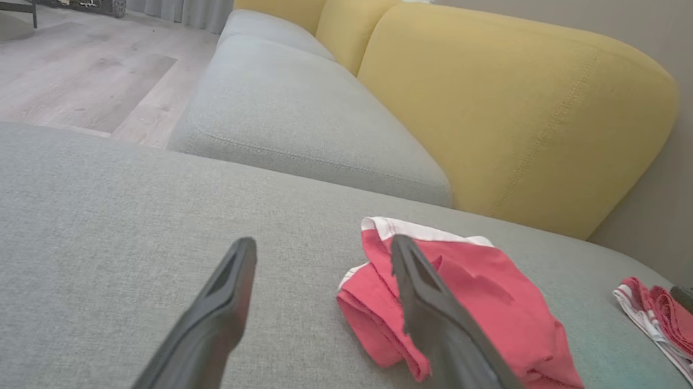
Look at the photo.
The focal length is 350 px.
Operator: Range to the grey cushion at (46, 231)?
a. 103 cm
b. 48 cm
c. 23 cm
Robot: c
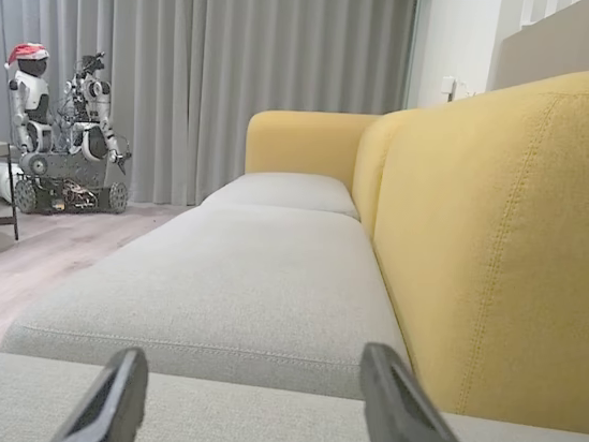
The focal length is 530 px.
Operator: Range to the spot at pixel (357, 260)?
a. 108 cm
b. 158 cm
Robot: a
